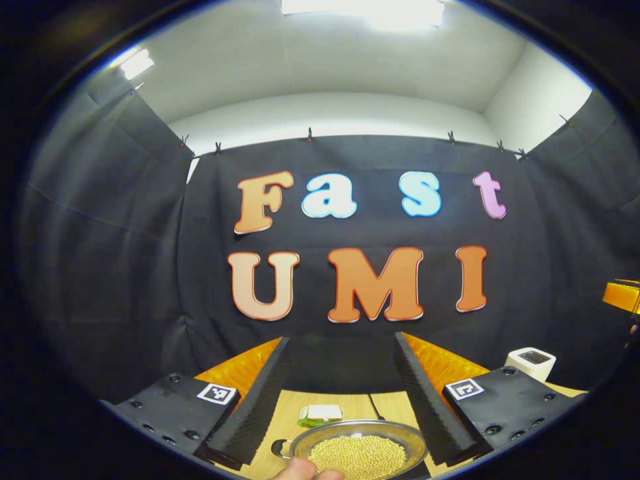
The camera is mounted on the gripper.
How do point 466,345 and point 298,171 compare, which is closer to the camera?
It looks like point 466,345 is nearer.
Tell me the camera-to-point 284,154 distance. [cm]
It's roughly 92.8 cm from the lens.
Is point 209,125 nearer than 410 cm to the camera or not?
yes
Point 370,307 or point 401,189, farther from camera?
Point 401,189 is further.
